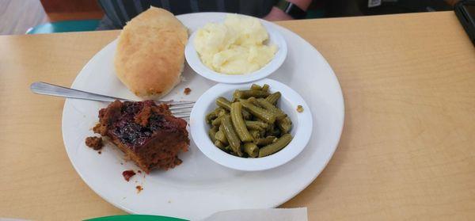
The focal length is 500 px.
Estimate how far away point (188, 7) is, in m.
0.721
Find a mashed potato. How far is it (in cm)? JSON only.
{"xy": [234, 45], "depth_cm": 59.2}
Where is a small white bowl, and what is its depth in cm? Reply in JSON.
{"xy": [258, 162], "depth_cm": 46.7}
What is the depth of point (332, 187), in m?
0.486
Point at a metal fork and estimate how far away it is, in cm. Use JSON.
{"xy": [85, 95], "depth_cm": 54.8}
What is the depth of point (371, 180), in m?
0.489
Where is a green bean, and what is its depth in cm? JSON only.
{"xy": [231, 135], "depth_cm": 48.4}
